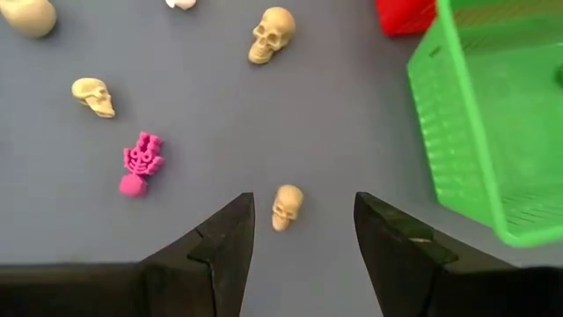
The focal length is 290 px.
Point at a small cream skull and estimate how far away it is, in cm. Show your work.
Position in the image: (274, 31)
Edges: (256, 27), (284, 45)
Size in pixels = √((284 − 256)² + (45 − 27)²) = 33 px
Physical size ≈ 1.9 cm
Depth = focal length × physical size ÷ size in pixels = 290 × 1.9 ÷ 33 = 16.7 cm
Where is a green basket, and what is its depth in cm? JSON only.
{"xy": [486, 64], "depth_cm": 18.3}
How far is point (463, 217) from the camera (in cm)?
17.2
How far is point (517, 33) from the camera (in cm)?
17.1
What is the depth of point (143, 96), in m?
0.165
